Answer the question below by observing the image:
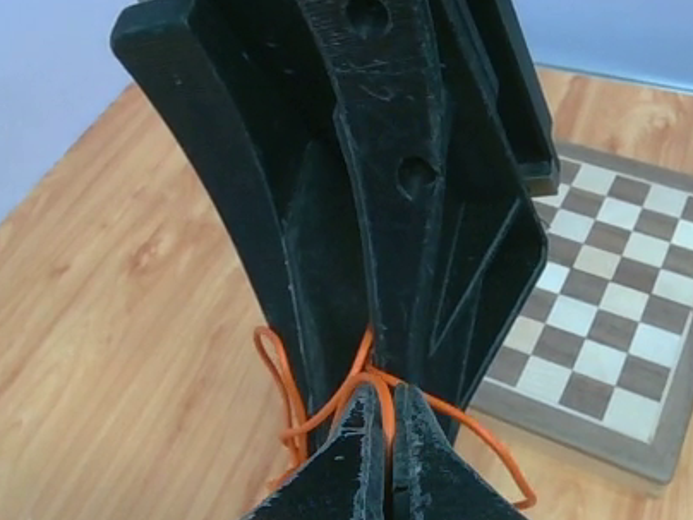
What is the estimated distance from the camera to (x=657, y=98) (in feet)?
2.399

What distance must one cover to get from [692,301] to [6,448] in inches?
20.05

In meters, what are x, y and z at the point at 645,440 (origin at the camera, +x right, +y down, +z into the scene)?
(0.195, 0.117, 0.463)

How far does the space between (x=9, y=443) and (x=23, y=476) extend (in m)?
0.031

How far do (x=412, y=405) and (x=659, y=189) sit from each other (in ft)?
1.824

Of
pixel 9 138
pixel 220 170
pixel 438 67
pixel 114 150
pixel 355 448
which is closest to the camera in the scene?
pixel 355 448

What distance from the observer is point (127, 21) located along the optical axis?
0.152 metres

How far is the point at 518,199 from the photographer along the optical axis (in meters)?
0.176

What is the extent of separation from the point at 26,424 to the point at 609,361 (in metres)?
0.421

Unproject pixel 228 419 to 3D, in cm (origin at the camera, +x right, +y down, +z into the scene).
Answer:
(-8.3, 11.5, 53.2)

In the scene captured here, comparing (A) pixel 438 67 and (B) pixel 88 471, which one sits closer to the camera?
(A) pixel 438 67

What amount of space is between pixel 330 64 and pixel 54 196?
631 mm

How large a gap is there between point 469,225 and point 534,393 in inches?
13.67

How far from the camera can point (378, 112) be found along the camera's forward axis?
5.60 inches

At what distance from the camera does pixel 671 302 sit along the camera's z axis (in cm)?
53.2

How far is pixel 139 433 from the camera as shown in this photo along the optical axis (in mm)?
532

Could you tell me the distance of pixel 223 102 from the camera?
6.06 inches

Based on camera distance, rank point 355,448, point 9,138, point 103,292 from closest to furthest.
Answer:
point 355,448 < point 103,292 < point 9,138

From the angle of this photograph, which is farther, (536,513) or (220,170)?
(536,513)

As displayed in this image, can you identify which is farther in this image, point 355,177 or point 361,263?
point 361,263

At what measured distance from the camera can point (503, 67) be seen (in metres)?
0.167

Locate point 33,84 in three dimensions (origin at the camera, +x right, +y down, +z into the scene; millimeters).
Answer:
(-280, -156, 698)

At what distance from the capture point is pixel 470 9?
0.499 feet
